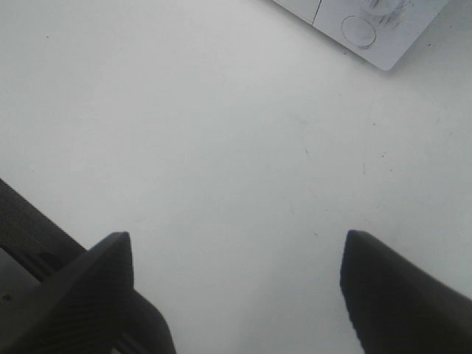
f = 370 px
Prompt: Suppose the round button at <358, 31> were carried across to the other side of the gripper. Would the gripper then be to the left of it, as the camera sees it?
Response: No.

Prompt: After mirroring the image top-to-bottom, is the microwave at <377, 29> on the right or left side?
Response: Right.

Prompt: Turning the picture 90 degrees anticlockwise into portrait, which half would hold the round button at <358, 31>, the top or bottom?
Response: Top.

